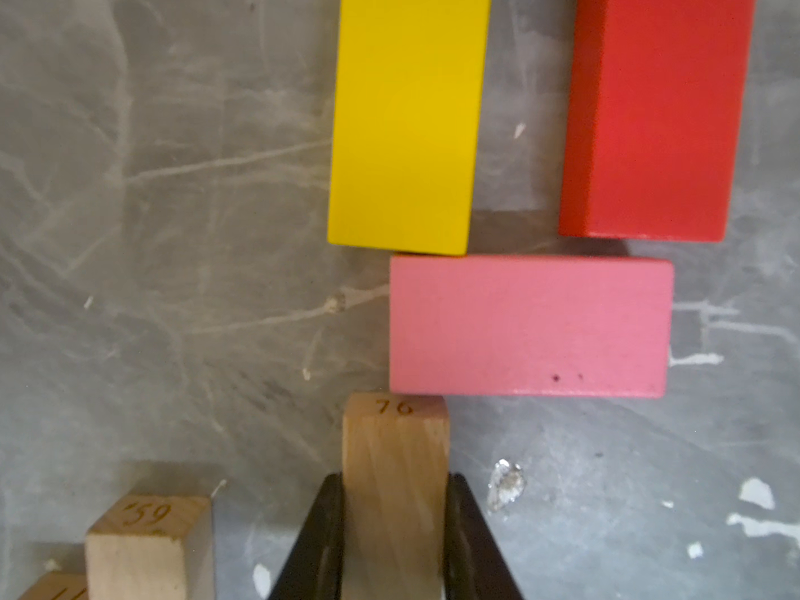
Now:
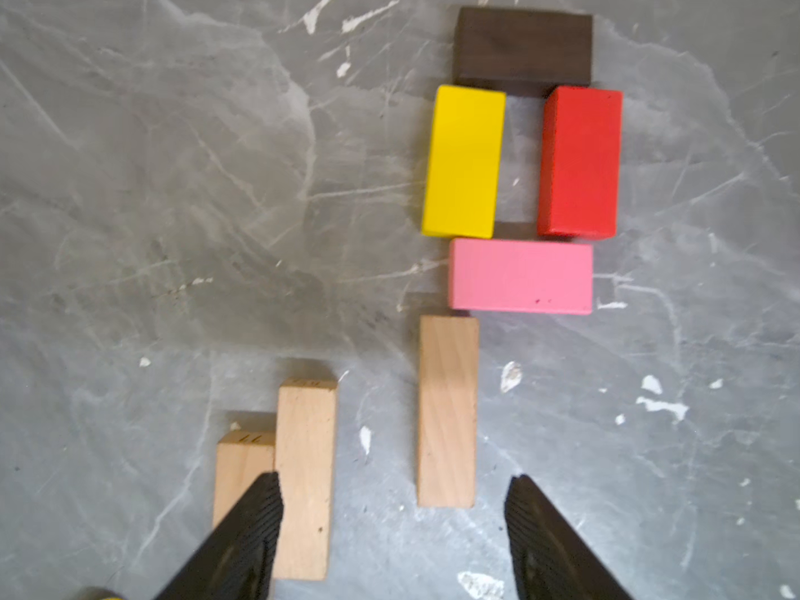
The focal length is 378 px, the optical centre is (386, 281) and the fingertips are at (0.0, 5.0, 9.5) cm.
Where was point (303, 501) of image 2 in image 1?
out of view
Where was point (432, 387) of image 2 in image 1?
[361, 533]
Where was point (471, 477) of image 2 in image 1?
out of view
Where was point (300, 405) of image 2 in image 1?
[125, 565]
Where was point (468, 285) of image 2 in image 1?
[424, 349]
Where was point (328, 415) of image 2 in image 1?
[174, 579]
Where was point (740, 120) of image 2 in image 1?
out of view
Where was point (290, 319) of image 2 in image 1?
[119, 397]
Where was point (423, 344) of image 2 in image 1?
[346, 461]
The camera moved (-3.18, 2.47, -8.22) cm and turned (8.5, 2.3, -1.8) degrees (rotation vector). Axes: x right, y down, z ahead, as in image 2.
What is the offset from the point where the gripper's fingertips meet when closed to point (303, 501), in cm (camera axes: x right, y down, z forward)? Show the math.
Match in image 1: out of view, so can't triangulate
Depth: about 16.0 cm
Right of the camera: about -3.5 cm
Down from the camera: about 8.7 cm
From the fingertips = (right, down, depth) - fingertips = (-3.5, 8.7, 16.0) - (0.0, 5.0, 9.5) = (-3.5, 3.7, 6.5) cm
Is that point where the fingertips would close? no
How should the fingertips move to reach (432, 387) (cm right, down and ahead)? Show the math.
Match in image 1: (361, 533)
Lens distortion: small
Corrected for the turn = (361, 533) rotated by (-8.5, -2.3, 1.8) degrees = (332, 624)
Disparity in y = 624 - 387 = 237 px
Pixels from centre = 624 - 281 = 343 px
Depth = (focal length * move down - pixels from centre * move ahead) / disparity = (378 * 2.47 - 343 * (-8.22)) / 237 = (933.66 - (-2819.46)) / 237 = 3753.12 / 237 = 15.8 cm
Right of the camera: about 1.9 cm
Down from the camera: about 4.1 cm
From the fingertips = (right, down, depth) - fingertips = (1.9, 4.1, 15.8) - (0.0, 5.0, 9.5) = (1.9, -0.9, 6.3) cm
Is that point where the fingertips would close? no
